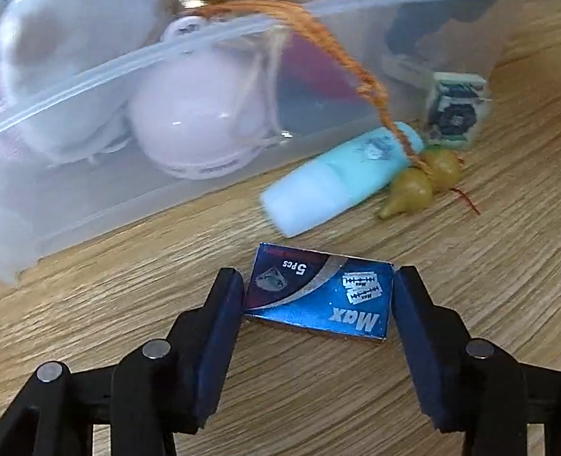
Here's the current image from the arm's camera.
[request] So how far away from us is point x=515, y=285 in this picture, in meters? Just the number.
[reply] 0.127
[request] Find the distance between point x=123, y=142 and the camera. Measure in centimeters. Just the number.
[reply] 10.0
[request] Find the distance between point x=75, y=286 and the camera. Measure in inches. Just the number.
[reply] 5.4
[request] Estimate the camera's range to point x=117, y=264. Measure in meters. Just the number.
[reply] 0.142
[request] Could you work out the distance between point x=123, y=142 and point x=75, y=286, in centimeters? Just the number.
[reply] 7.3
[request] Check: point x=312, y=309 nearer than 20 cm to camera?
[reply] yes
